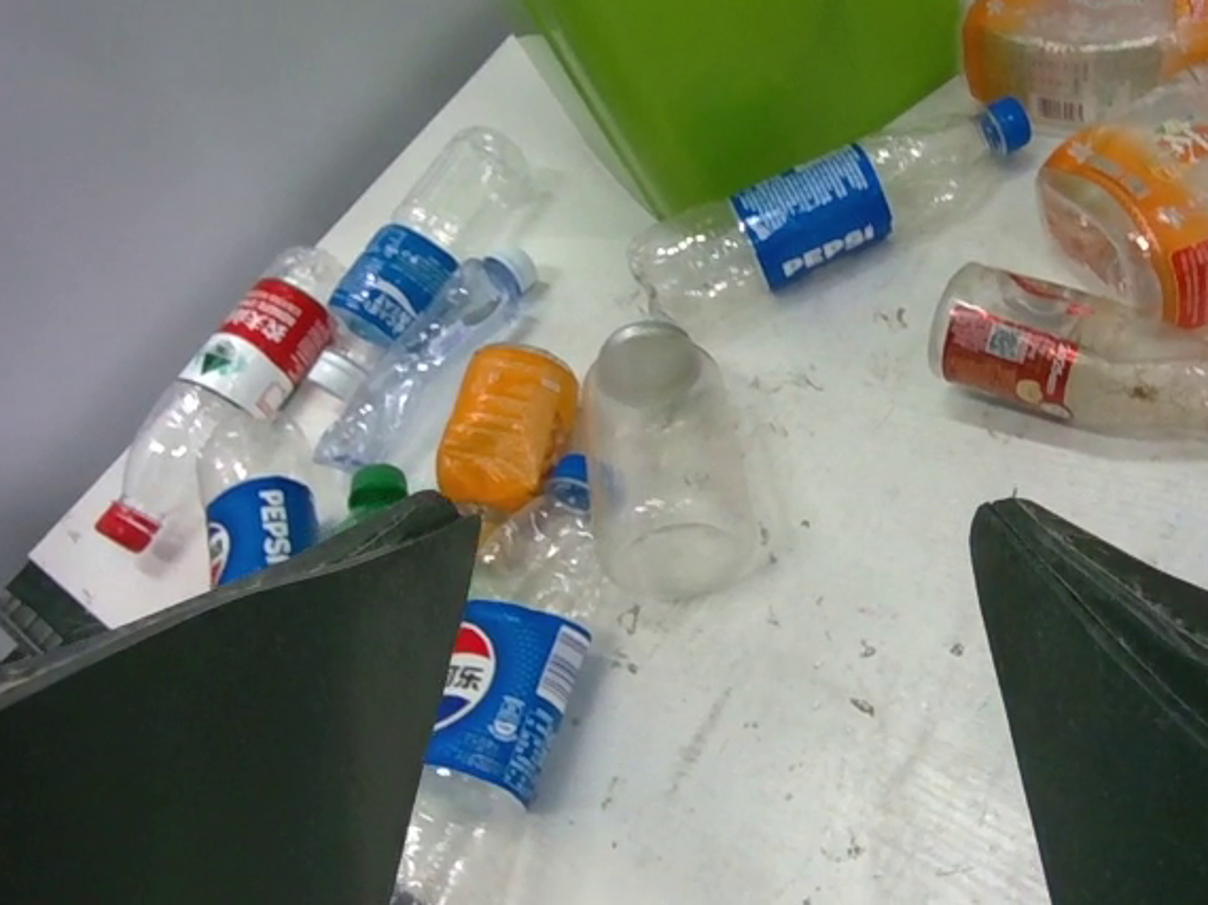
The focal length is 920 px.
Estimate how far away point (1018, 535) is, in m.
0.129
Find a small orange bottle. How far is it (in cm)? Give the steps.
Pixel: (509, 422)
Endpoints: (454, 410), (559, 449)
Size in pixels = √((559 - 454)² + (449 - 410)²) = 112 px
Actual size ≈ 5.8 cm
Depth = focal length · actual size / size in pixels = 920 · 5.8 / 112 = 47.6 cm
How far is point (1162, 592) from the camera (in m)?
0.100
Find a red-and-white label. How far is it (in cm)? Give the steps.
Pixel: (272, 338)
Endpoints: (226, 395), (307, 294)
Size in pixels = √((307 - 226)² + (395 - 294)²) = 129 px
Actual size ≈ 8.5 cm
Depth = focal length · actual size / size in pixels = 920 · 8.5 / 129 = 60.6 cm
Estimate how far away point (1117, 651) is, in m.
0.097
